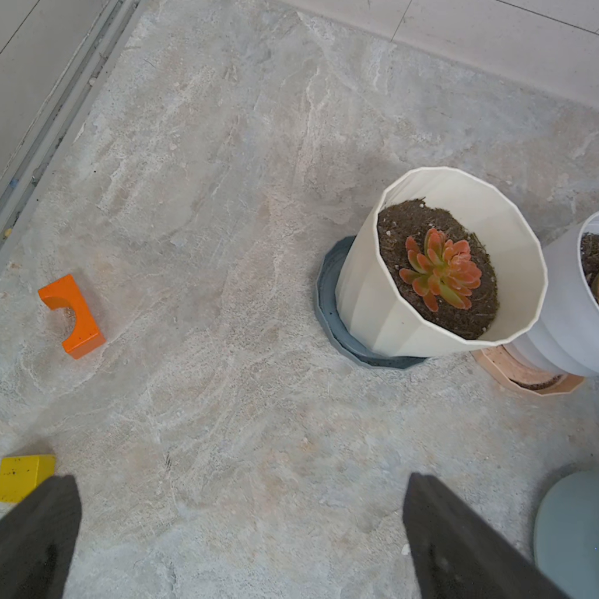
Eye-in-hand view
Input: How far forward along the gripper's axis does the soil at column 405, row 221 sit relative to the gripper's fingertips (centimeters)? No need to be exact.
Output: Approximately 26 cm
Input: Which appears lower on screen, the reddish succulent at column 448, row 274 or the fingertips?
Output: The fingertips
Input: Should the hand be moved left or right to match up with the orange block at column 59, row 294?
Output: Left
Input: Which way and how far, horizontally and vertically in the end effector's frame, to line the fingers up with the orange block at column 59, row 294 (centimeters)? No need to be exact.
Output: 16 cm to the left, then 8 cm down
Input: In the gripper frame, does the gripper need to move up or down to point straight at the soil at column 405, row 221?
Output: Down
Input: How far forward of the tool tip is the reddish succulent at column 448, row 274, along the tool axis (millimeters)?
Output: Approximately 208 mm
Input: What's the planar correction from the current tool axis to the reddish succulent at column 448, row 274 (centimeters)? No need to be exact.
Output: 16 cm to the right, then 6 cm down
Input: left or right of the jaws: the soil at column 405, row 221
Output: Right
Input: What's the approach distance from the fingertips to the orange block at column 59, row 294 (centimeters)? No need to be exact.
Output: Approximately 22 cm
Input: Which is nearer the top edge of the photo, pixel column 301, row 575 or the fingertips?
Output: The fingertips
